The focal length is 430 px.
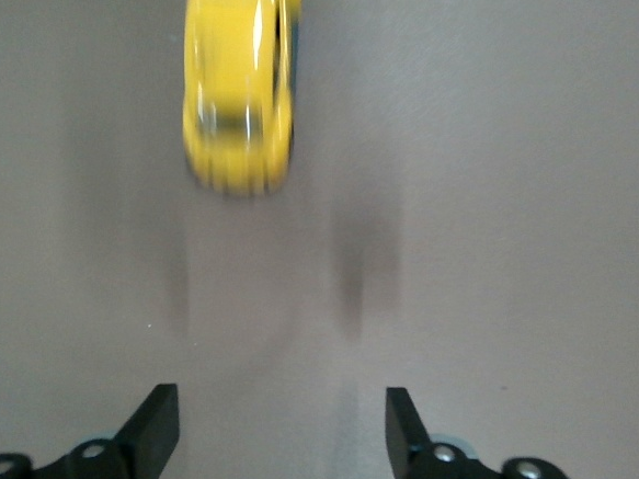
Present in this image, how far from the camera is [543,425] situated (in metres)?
0.200

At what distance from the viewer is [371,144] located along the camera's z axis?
0.196 meters

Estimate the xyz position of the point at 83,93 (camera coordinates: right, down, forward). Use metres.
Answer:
(-0.110, -0.068, 0.196)

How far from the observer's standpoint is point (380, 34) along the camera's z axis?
19.5 cm

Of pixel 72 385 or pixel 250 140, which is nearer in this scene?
pixel 250 140

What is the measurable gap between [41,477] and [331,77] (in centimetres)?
17.9

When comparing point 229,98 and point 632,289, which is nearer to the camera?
point 229,98

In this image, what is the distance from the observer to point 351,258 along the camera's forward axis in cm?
19.8

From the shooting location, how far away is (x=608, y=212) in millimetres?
197

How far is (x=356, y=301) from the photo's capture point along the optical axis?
0.199m

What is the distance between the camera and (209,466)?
0.201m

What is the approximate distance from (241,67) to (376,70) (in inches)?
2.81

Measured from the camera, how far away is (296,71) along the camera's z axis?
0.640 feet

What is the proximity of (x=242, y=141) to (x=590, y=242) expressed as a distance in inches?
6.44

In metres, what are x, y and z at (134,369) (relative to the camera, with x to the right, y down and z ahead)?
(-0.089, 0.063, 0.200)

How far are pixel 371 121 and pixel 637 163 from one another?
0.407ft
